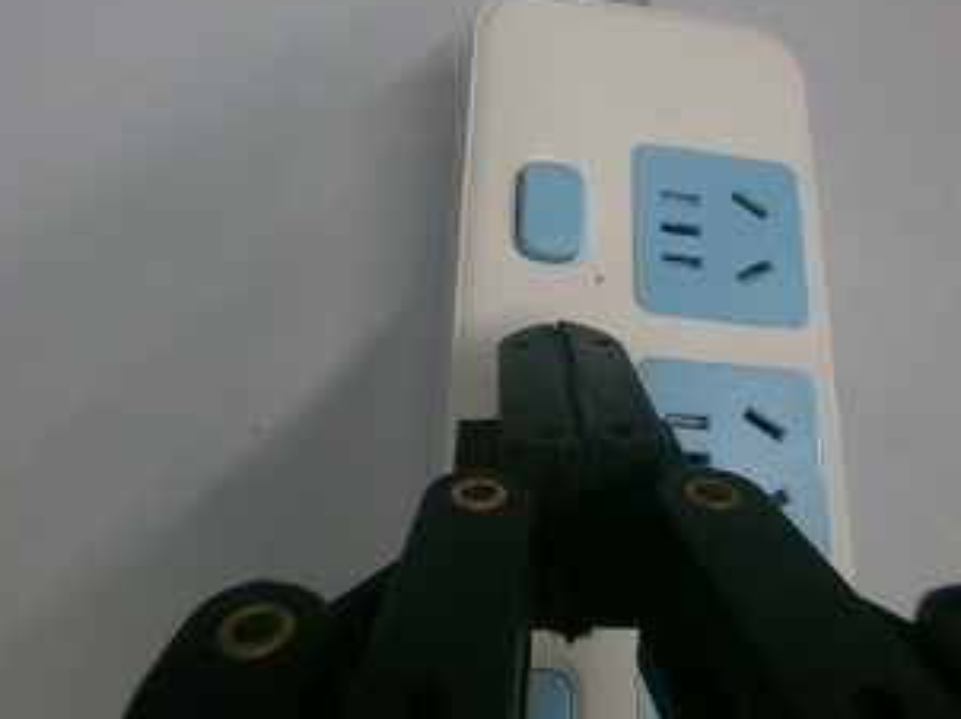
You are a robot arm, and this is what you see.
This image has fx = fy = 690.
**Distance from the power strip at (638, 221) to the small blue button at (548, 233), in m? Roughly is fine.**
Around 0.02 m, point to point.

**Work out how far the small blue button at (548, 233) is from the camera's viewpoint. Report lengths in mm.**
124 mm.

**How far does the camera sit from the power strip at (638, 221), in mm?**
Approximately 130 mm.

